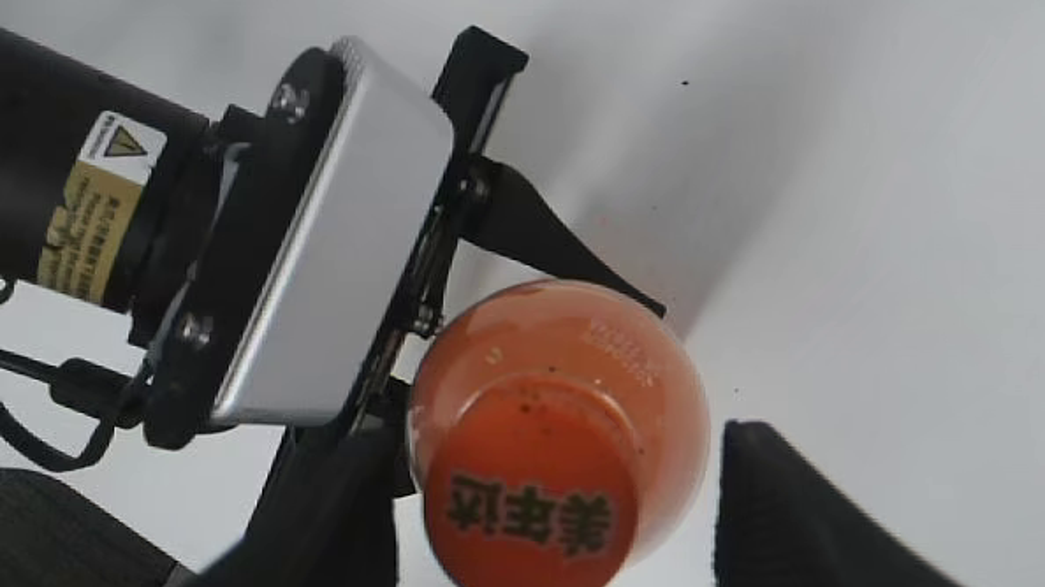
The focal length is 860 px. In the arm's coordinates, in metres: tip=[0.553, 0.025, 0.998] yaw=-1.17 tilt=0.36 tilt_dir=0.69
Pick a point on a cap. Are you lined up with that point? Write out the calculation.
Cap: at (537, 514)
Spot straight below the gripper: (558, 493)
Offset right in the image ≈ -0.002 m
Offset up in the image ≈ -0.001 m
Image right, in the arm's axes = (cos(yaw), sin(yaw)) = (cos(-1.17), sin(-1.17)) = (0.390, -0.921)
Image up, in the arm's axes = (-sin(yaw), cos(yaw)) = (0.921, 0.390)
Move = offset right × image right + offset up × image up = -0.002 × (0.390, -0.921) + (-0.001) × (0.921, 0.390) = (-0.002, 0.001) m
Goal = tip + move = (0.553, 0.025) + (-0.002, 0.001) = (0.551, 0.026) m
Length of the move = √((-0.002)² + 0.001²) = 0.002 m
Lined up (within 0.02 m)? 0.002 < 0.02, so yes
